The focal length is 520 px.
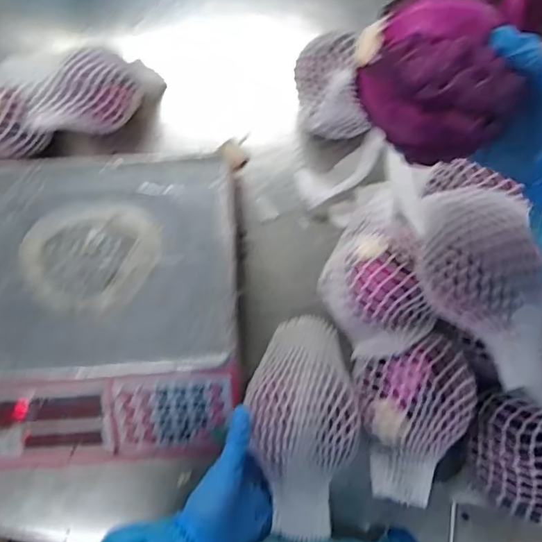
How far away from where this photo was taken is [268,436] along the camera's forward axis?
20.10 inches

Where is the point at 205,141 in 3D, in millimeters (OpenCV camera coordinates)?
(-87, -178, 689)

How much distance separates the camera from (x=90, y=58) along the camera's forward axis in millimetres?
587

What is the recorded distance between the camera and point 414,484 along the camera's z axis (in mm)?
513

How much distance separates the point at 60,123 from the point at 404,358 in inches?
18.34

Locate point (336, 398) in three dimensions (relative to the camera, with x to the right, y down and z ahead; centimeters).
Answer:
(6.3, 11.6, 50.9)

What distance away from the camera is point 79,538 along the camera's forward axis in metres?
0.613

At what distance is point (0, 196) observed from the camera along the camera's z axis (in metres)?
0.555

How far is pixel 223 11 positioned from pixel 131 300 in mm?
452

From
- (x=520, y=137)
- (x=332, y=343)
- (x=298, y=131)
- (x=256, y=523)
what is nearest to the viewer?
(x=520, y=137)

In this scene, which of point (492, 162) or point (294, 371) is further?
point (294, 371)

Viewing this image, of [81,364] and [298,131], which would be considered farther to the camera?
[298,131]

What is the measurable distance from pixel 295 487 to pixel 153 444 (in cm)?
15.8

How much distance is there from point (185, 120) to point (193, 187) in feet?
0.656

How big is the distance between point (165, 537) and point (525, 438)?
32.9cm

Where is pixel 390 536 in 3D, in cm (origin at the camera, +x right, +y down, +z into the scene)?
(12.2, 26.1, 55.8)

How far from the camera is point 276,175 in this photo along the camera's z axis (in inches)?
25.90

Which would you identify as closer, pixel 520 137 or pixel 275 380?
pixel 520 137

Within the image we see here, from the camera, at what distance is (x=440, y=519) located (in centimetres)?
59.5

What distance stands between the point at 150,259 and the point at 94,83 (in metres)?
0.229

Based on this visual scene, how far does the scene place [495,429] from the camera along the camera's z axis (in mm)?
517

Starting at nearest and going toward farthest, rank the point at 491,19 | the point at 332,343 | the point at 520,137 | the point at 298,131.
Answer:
the point at 491,19, the point at 520,137, the point at 332,343, the point at 298,131

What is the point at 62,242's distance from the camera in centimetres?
53.9
